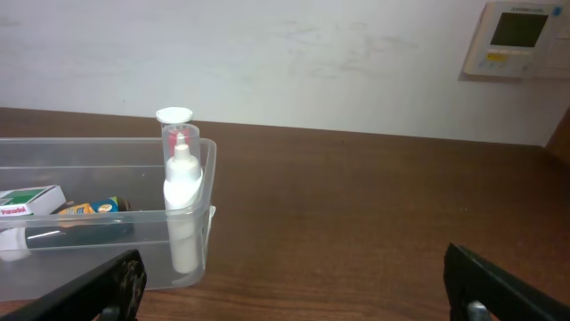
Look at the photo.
Input: Q: lateral offset of the white bottle at (183, 182) from the end effector's fingertips.
Output: Left: 0.084 metres
Input: How far left or right should I steer the arm to line up with the container at (100, 168)?
Output: Left: 0.199 metres
Input: How far forward until the jaws are level with the container at (100, 168)?
Output: 0.206 metres
